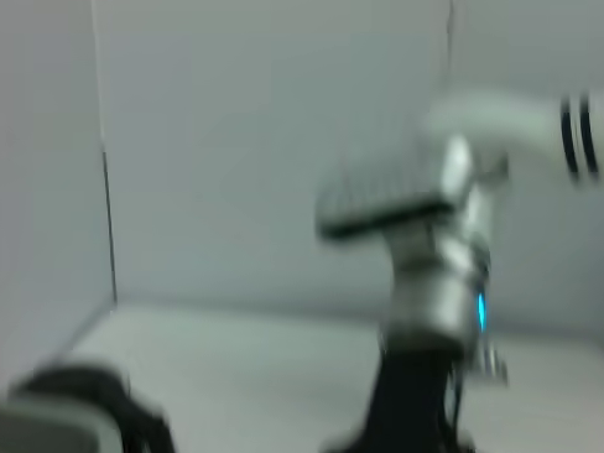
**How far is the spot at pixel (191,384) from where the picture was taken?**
728 millimetres.

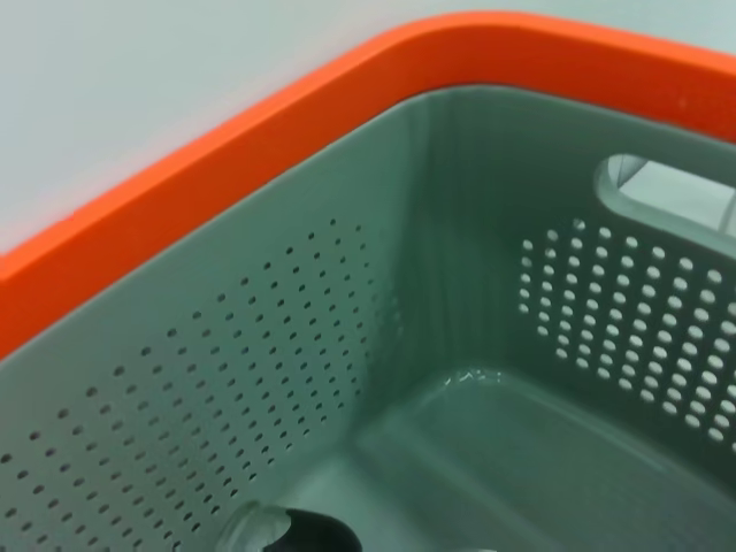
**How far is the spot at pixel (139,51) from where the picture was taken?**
189 millimetres.

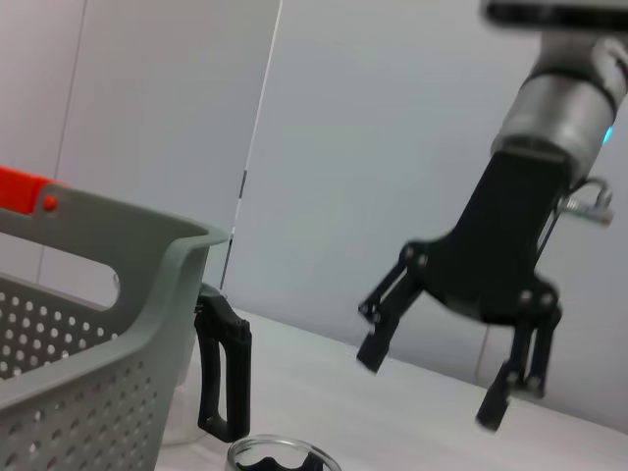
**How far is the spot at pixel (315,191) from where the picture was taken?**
865 millimetres.

